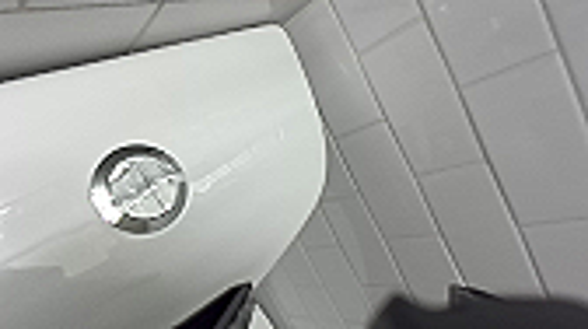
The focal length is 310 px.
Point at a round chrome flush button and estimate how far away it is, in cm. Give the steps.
Pixel: (138, 187)
Opposite edges: (140, 145), (140, 232)
Size in the image = 232 − 145 = 87 px
Actual size ≈ 5.9 cm
Depth = focal length × actual size ÷ size in the image = 310 × 5.9 ÷ 87 = 21.0 cm
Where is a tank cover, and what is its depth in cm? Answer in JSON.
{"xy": [218, 106], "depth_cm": 26.4}
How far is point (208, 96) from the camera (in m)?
0.260
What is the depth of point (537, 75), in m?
0.263
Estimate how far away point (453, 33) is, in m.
0.285
